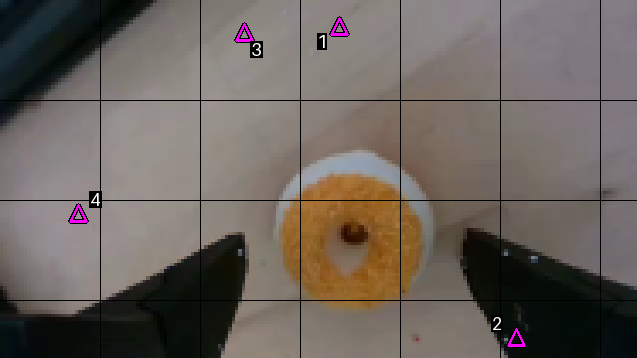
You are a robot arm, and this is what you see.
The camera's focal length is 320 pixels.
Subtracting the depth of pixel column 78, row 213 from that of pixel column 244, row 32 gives -27 millimetres.
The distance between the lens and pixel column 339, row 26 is 92 millimetres.
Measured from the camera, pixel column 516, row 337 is 80 millimetres away.
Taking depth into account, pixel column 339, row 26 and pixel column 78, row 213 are 120 millimetres apart.
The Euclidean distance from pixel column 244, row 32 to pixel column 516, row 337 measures 112 millimetres.
